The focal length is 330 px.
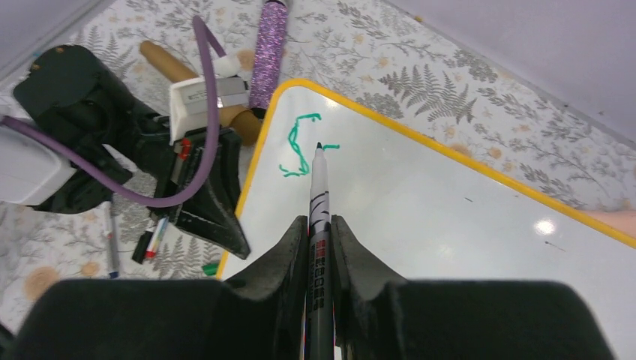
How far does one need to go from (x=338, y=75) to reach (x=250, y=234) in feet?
0.997

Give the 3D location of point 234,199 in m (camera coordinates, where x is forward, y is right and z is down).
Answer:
(0.331, -0.089, 0.016)

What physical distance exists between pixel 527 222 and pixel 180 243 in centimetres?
38.4

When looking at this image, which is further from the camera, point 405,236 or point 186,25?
point 186,25

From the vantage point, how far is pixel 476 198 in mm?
246

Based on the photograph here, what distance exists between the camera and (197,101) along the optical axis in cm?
26.8

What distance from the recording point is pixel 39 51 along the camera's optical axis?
0.508m

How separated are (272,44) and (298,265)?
0.453 m

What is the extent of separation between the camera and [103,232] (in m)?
0.411

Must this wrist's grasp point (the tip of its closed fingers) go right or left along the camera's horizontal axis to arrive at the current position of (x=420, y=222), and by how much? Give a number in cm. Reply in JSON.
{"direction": "right", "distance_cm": 8.2}

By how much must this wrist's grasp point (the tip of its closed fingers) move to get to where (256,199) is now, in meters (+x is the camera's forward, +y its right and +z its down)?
(0.164, -0.062, -0.003)

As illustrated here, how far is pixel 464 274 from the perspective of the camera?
26.7cm

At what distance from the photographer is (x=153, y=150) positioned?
300 millimetres

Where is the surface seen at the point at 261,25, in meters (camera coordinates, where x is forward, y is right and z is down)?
(0.491, -0.091, -0.242)

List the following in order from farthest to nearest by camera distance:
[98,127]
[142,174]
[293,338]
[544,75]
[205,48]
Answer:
1. [544,75]
2. [142,174]
3. [98,127]
4. [205,48]
5. [293,338]

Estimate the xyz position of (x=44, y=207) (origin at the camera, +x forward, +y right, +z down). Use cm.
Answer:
(28.4, -24.6, 2.1)

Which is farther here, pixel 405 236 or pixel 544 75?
pixel 544 75

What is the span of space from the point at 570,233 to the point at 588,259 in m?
0.024

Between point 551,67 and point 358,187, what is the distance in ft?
1.449

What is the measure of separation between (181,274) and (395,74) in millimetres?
428

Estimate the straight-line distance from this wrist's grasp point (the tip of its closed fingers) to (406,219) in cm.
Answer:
14.0

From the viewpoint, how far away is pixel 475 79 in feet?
1.719

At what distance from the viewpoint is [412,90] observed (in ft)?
1.675

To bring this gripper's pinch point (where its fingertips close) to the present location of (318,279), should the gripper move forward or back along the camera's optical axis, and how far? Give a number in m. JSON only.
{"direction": "back", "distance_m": 0.042}

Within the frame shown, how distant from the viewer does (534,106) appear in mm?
515

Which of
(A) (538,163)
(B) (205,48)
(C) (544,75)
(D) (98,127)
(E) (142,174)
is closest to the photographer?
(B) (205,48)

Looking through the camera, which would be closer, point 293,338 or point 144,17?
point 293,338
